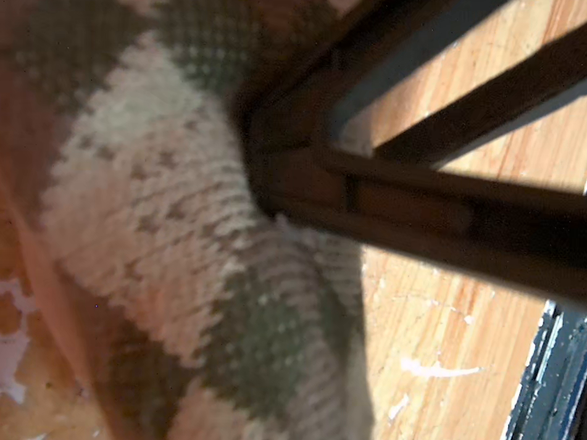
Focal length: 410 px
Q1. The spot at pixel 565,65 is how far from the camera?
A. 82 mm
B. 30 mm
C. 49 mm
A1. A

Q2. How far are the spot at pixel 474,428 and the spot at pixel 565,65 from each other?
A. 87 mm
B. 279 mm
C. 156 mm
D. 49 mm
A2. C

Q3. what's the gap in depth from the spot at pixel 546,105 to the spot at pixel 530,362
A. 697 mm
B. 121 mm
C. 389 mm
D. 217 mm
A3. B

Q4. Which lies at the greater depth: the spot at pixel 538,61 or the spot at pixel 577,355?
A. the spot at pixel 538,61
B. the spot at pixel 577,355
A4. B

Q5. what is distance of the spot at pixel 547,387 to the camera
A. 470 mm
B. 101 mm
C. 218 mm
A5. C

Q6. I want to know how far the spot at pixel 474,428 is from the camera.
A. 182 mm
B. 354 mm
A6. A

